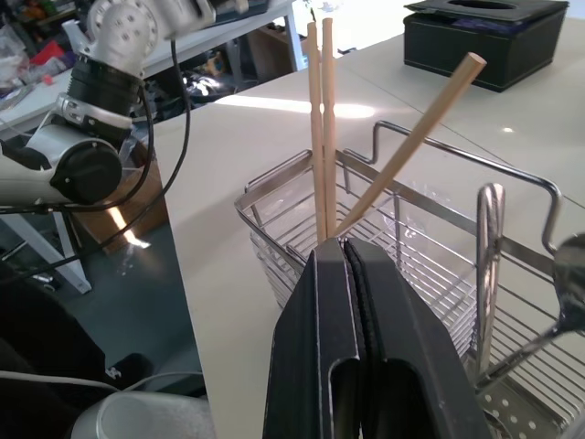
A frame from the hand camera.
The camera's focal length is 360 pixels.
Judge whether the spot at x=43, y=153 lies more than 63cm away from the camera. No.
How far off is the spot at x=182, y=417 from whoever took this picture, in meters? 0.433m.
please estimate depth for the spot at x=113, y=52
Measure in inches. Somewhere near 12.7in.
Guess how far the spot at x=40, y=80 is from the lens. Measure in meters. Roughly 1.214m from the viewpoint.
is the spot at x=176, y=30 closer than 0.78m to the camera Yes.
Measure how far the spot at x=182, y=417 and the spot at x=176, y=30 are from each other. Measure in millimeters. The distance is about 437mm.
